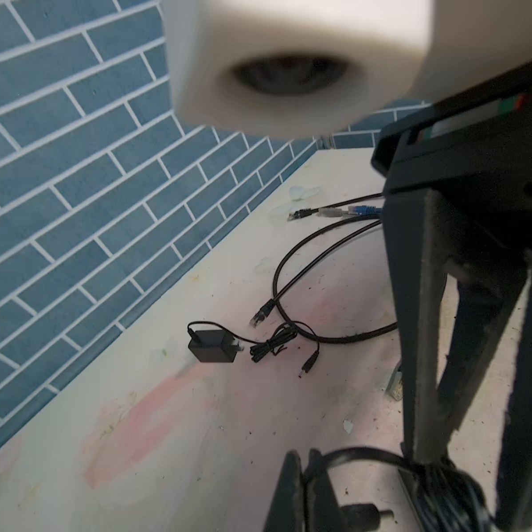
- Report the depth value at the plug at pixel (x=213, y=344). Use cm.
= 36
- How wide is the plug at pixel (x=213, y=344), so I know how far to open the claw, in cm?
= 4
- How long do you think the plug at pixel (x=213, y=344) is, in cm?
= 6
